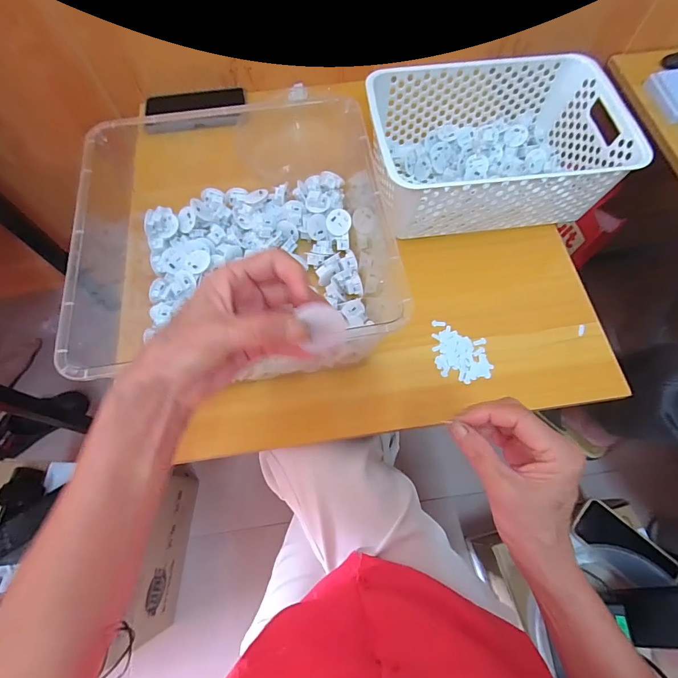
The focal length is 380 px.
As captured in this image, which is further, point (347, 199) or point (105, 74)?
point (105, 74)

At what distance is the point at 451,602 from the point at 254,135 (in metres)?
0.663

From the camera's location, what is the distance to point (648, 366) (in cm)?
53.3

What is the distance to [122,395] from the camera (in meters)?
0.224

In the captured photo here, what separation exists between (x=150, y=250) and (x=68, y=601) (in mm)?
384

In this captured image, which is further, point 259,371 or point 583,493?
point 583,493

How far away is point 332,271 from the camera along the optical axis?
0.483 m

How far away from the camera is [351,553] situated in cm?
41.5

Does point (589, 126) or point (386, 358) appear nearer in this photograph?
point (386, 358)

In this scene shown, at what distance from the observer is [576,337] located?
0.470 m

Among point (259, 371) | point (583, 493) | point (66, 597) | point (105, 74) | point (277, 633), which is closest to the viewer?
point (66, 597)

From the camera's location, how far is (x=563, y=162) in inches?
21.90

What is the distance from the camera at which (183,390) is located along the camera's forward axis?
0.769 feet

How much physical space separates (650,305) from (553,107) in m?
0.647

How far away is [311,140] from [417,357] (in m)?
0.364

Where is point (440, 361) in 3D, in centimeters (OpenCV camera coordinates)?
(12.1, 2.7, 45.6)

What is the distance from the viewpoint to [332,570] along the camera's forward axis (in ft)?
1.378

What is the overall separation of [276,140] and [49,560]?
0.570 metres

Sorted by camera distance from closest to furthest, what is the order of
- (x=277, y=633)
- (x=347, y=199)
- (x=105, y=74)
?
1. (x=277, y=633)
2. (x=347, y=199)
3. (x=105, y=74)

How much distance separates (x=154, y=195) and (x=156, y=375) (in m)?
0.411

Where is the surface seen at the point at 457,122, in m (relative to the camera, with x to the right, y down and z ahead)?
(0.178, -0.326, 0.572)

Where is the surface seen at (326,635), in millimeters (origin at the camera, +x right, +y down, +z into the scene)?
(-11, 255, 327)

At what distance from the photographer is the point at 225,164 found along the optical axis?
1.876 feet
